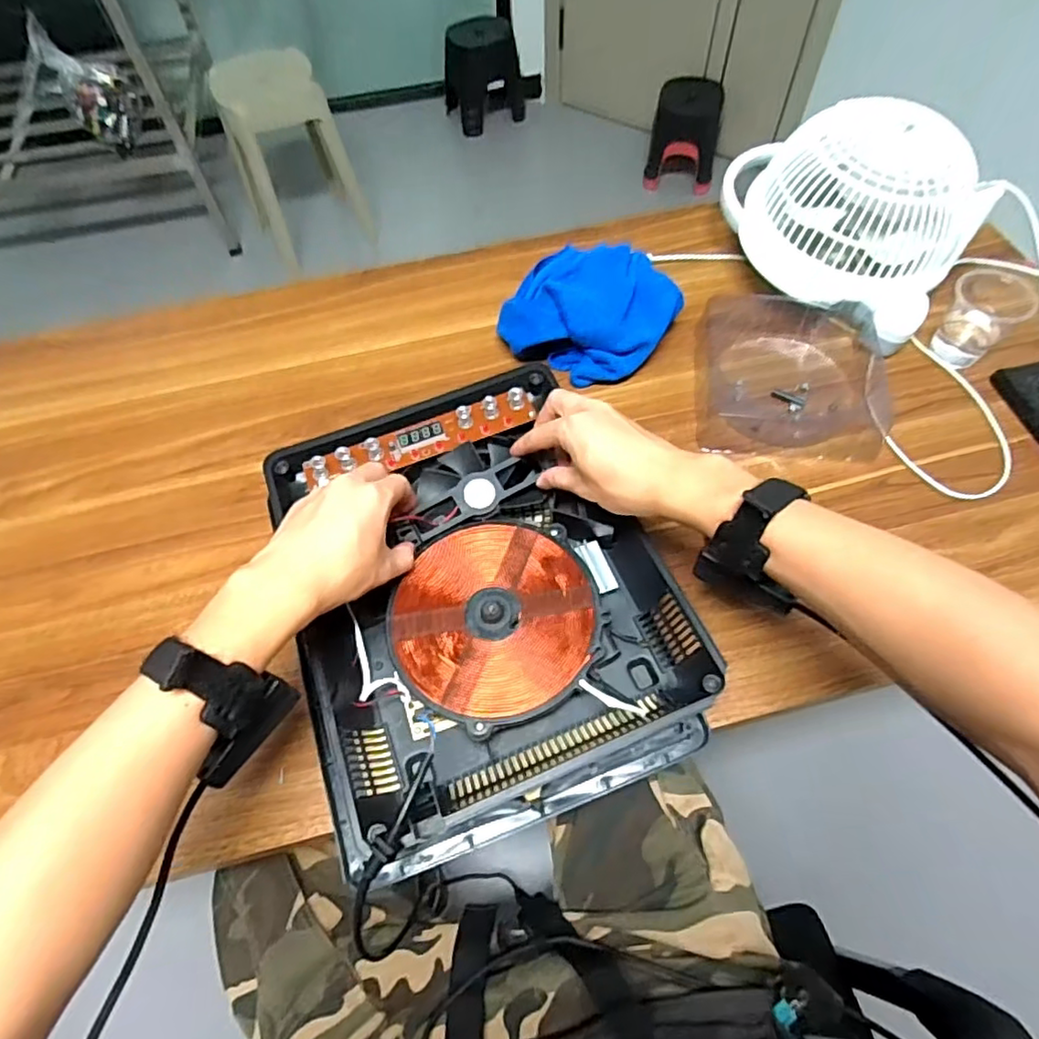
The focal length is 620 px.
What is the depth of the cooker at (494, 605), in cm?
50.5
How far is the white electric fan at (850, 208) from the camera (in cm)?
66.2
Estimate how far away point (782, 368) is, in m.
0.606
